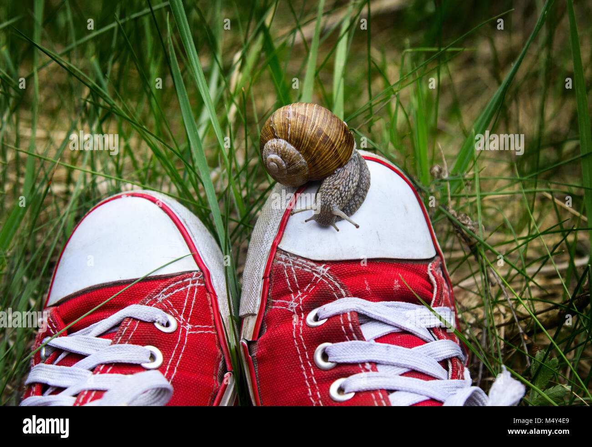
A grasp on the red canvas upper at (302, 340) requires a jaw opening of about 9.2 centimetres.
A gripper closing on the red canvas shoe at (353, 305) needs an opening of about 10.9 centimetres.
